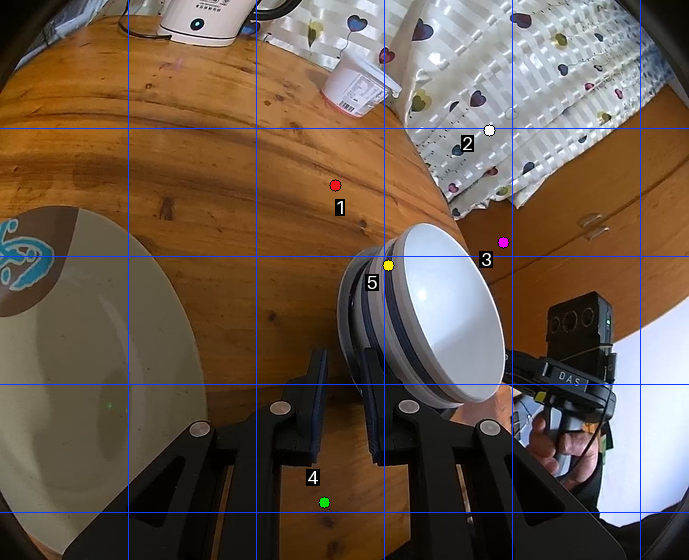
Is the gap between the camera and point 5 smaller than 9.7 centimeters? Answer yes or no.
No.
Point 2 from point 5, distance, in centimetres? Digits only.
91.9
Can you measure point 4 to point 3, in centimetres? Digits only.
105.5
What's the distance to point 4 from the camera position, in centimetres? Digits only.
11.8
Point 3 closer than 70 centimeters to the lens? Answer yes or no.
No.
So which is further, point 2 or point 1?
point 2
